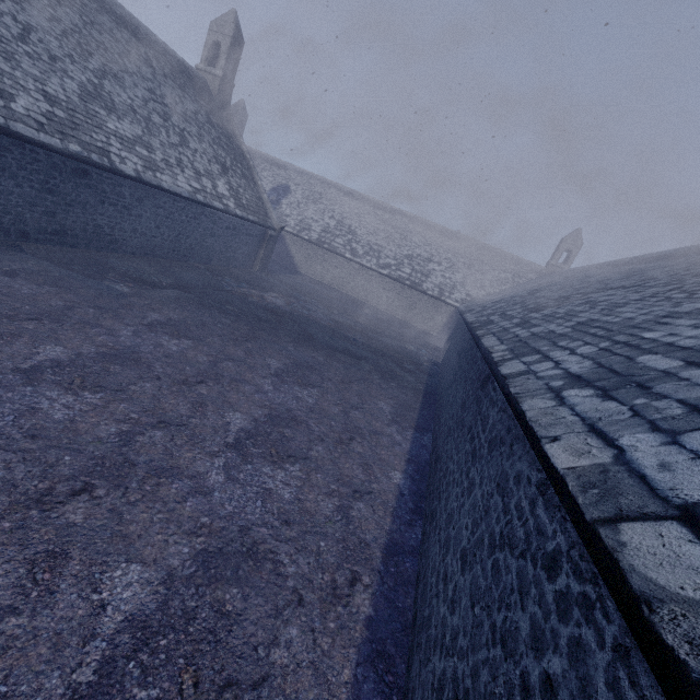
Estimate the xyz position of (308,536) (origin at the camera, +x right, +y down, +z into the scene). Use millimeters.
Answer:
(-545, 2477, 4648)

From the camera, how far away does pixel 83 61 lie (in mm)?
12016

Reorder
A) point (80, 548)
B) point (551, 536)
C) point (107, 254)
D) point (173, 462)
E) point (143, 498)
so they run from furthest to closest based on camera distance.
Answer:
1. point (107, 254)
2. point (173, 462)
3. point (143, 498)
4. point (80, 548)
5. point (551, 536)

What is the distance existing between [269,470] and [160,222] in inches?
518

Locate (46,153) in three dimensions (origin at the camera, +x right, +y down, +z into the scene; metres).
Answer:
(-8.58, -5.55, 9.90)

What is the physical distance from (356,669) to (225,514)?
2185mm

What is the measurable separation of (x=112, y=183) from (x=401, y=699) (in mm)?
15127

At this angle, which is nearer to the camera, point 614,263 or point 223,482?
point 223,482

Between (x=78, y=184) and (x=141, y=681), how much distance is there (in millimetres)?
13294

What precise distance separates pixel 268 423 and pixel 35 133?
408 inches

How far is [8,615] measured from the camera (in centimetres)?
275

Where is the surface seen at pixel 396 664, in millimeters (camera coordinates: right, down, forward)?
(478, 3232, 3598)

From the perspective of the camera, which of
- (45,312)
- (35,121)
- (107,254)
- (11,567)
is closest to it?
(11,567)

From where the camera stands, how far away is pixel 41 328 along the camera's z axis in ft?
21.6

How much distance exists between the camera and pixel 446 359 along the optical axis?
1653cm

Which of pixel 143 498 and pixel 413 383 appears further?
pixel 413 383

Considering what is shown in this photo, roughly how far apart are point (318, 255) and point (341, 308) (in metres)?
10.7

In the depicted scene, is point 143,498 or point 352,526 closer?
point 143,498

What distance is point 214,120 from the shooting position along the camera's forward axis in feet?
64.9

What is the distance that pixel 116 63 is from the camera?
44.5ft

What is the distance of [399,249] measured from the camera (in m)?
31.6

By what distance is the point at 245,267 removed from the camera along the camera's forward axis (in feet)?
70.9

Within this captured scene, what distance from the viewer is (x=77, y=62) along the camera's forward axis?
38.4ft
